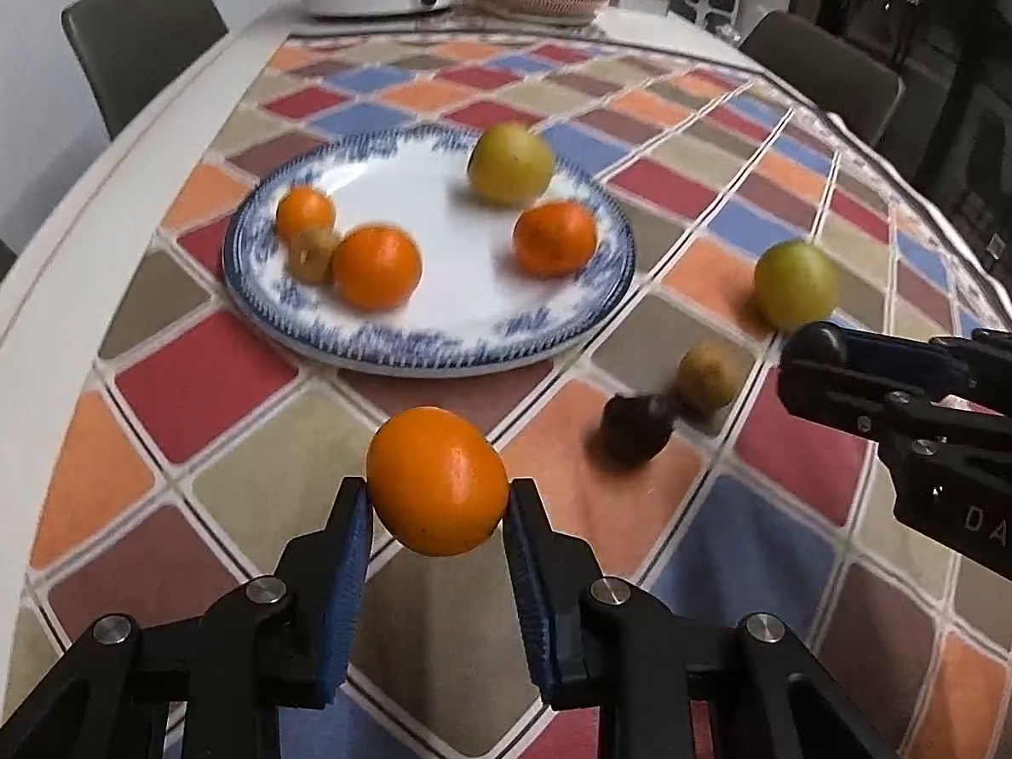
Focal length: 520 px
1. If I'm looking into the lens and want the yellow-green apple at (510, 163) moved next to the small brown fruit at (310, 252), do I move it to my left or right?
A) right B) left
A) right
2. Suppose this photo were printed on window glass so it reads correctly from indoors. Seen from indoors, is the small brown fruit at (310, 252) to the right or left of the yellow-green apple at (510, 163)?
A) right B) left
B) left
